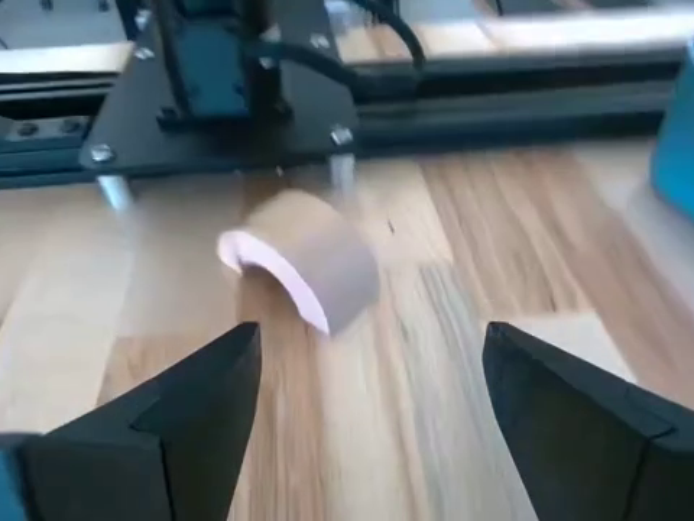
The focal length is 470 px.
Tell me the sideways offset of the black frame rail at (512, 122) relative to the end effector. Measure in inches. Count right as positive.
+3.3
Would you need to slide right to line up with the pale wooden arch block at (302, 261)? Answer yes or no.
no
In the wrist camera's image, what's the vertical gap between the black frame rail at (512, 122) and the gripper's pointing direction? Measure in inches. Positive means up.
+1.6
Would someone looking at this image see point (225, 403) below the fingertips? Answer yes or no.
yes
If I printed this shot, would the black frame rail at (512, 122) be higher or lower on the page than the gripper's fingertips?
higher
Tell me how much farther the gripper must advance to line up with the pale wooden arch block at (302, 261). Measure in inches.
2.5
